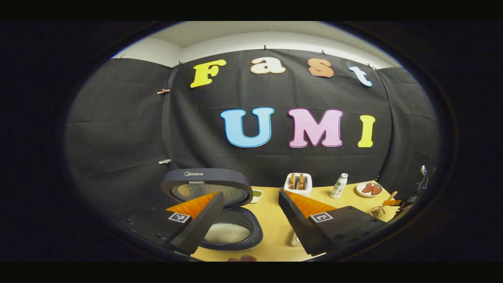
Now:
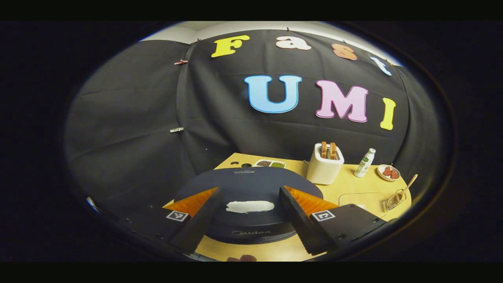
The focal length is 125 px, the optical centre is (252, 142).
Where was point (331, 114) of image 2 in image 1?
[304, 143]
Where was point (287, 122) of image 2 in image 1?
[263, 154]
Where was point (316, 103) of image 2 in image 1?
[289, 134]
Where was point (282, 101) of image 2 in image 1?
[256, 136]
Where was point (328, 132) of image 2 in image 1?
[303, 160]
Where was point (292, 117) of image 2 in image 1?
[267, 149]
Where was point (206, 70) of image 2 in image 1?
[187, 102]
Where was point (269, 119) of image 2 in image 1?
[246, 153]
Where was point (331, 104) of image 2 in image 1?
[304, 133]
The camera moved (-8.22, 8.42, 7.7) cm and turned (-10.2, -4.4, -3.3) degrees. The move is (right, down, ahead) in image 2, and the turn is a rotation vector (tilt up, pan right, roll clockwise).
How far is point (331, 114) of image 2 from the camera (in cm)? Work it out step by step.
Match in image 1: (304, 143)
Lens distortion: too large to triangulate
Depth: about 61.2 cm
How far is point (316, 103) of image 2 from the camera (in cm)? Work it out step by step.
Match in image 1: (289, 134)
Lens distortion: too large to triangulate
Depth: about 61.8 cm
